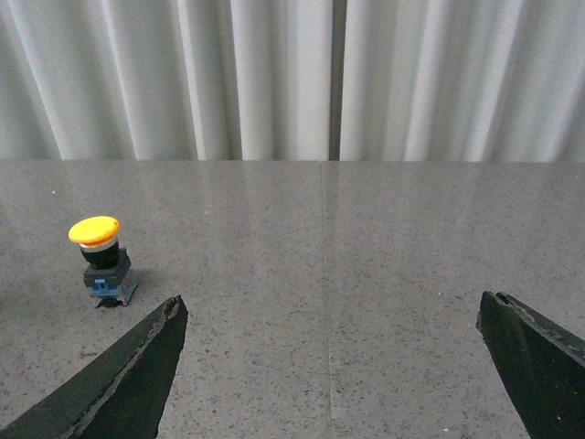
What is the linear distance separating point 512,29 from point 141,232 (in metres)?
0.611

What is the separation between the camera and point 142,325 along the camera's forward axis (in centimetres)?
8.3

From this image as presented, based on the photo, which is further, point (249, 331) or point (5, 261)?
point (5, 261)

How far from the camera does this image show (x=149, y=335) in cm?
7.9

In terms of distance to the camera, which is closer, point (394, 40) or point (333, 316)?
point (333, 316)

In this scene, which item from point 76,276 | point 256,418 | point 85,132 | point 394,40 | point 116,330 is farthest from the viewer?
point 85,132

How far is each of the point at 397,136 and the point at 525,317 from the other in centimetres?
61.6

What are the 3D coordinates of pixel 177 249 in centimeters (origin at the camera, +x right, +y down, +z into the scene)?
(-12.9, 2.9, 40.8)

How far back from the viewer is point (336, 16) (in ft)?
1.852

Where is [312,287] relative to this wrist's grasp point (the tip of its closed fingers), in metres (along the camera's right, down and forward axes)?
(0.011, 0.039, 0.252)

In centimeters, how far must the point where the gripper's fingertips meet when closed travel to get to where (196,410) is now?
19.1

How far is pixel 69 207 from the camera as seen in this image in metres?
0.497

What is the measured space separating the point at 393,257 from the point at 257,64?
399 mm

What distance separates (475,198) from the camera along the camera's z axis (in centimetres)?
52.1

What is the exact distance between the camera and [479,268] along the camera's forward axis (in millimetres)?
379

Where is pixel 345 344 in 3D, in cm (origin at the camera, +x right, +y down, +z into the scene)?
(4.2, 9.7, 29.2)

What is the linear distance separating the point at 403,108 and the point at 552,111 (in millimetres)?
257

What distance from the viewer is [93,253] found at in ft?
0.964

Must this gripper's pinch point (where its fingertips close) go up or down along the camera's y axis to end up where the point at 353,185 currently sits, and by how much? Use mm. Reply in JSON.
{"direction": "up", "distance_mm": 81}

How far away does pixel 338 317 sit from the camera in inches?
12.47

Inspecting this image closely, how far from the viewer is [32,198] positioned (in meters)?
0.523

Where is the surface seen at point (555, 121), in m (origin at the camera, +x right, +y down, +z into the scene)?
(0.455, -0.178, 0.625)

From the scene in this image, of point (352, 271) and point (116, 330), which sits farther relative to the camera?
point (352, 271)

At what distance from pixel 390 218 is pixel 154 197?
33.2cm

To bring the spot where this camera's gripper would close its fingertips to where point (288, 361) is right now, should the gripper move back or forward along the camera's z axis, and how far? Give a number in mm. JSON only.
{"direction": "forward", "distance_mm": 177}

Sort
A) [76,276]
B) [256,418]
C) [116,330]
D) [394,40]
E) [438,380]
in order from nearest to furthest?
1. [256,418]
2. [438,380]
3. [116,330]
4. [76,276]
5. [394,40]

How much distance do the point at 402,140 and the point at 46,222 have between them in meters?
0.569
